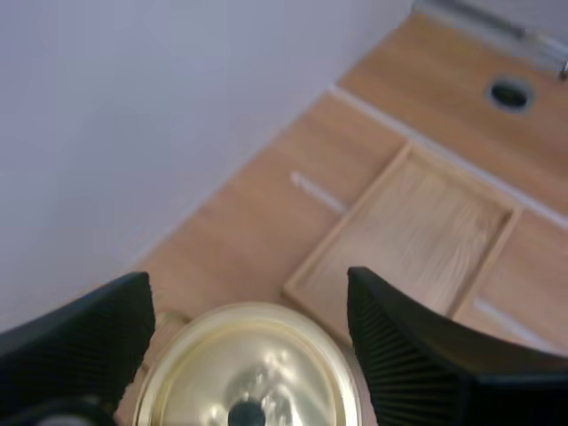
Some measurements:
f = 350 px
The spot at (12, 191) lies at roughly 21.4 centimeters from the camera.
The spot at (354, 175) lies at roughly 45.2 centimeters from the camera.
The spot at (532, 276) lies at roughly 39.2 centimeters from the camera.
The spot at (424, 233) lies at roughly 40.6 centimeters from the camera.
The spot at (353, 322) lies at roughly 11.2 centimeters from the camera.
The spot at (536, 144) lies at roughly 49.0 centimeters from the camera.
